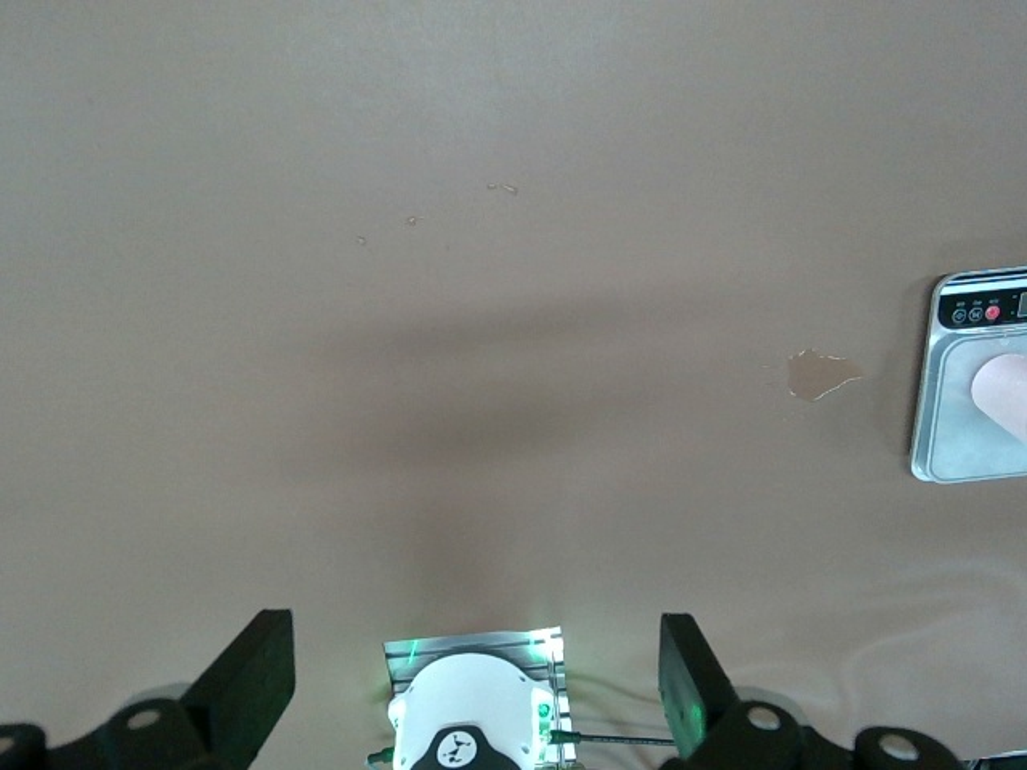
What does the spill at [814, 376] measure across? approx. 2.3 inches
How far does the camera sit from the scale at [971, 408]? approx. 22.2 inches
Give the 3D distance separating the spill at [814, 376] and the scale at [971, 408]. approx. 5.5 inches
How far does the camera sit from the spill at [814, 376]? approx. 22.9 inches
